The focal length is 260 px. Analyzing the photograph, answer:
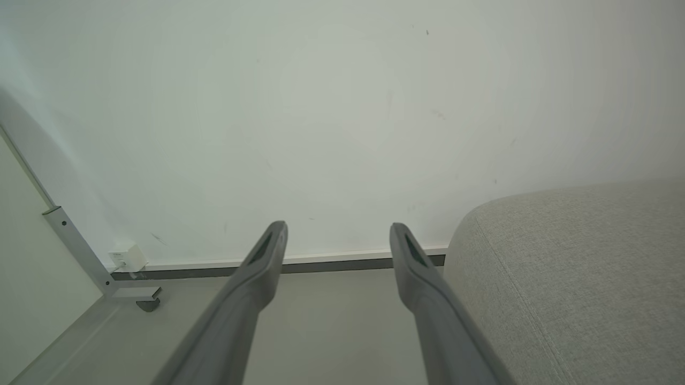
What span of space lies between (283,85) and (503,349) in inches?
23.66

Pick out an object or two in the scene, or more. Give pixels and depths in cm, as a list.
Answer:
- seat (578, 278): 24.5 cm

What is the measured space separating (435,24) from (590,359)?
554 mm

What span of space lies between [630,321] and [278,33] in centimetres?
66.7

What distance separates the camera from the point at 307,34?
518 millimetres

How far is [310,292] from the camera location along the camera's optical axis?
2.555ft

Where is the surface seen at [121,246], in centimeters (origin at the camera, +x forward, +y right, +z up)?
(87.8, -75.7, -11.1)

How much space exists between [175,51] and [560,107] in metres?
0.831

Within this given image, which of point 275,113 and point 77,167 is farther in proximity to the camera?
point 77,167

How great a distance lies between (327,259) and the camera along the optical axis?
2.596ft

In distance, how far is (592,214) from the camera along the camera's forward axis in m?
0.303

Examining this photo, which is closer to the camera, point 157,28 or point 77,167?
point 157,28

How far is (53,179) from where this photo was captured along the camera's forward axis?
2.601 feet

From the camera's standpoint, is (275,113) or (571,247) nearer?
(571,247)

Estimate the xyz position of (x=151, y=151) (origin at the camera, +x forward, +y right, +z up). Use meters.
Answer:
(0.696, -0.516, 0.172)

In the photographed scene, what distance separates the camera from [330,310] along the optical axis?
70.4cm

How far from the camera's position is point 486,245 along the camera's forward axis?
0.350 metres

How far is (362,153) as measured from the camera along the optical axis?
0.626 meters
